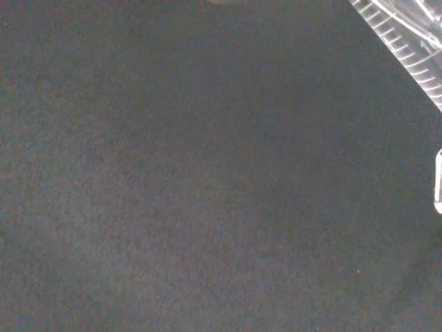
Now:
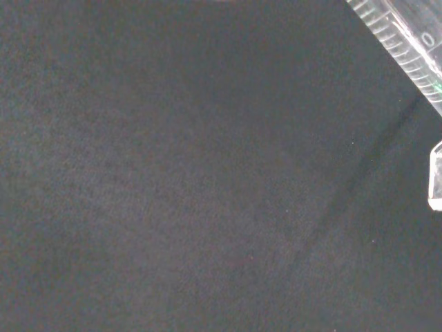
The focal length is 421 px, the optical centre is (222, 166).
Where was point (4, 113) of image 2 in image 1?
[59, 163]
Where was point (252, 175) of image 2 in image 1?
[313, 227]
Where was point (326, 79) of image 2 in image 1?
[394, 117]
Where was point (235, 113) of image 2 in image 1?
[291, 157]
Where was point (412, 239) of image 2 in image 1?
out of view
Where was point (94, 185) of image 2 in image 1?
[141, 237]
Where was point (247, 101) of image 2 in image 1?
[304, 144]
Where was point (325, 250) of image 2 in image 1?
[410, 321]
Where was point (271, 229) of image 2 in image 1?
[339, 293]
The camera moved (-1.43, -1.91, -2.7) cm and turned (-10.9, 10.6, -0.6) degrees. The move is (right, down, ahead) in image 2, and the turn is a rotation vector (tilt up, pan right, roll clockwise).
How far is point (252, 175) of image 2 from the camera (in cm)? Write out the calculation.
In image 1: (313, 227)
Lens distortion: small
Corrected for the turn = (313, 227) rotated by (10.9, -10.6, 0.6) degrees = (233, 146)
Shift in y = 146 - 175 = -29 px
Pixels from centre = 146 - 166 = -20 px
Depth = (focal length · move down - pixels from centre · move ahead) / shift = (421 · (-1.91) - (-20) · (-2.7)) / (-29) = (-804.11 - 54) / (-29) = -858.11 / (-29) = 29.6 cm
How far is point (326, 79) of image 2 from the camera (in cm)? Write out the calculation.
In image 1: (394, 117)
Lens distortion: small
Corrected for the turn = (394, 117) rotated by (10.9, -10.6, 0.6) degrees = (314, 39)
Shift in y = 39 - 79 = -40 px
Pixels from centre = 39 - 166 = -127 px
Depth = (focal length · move down - pixels from centre · move ahead) / shift = (421 · (-1.91) - (-127) · (-2.7)) / (-40) = (-804.11 - 342.9) / (-40) = -1147.01 / (-40) = 28.7 cm
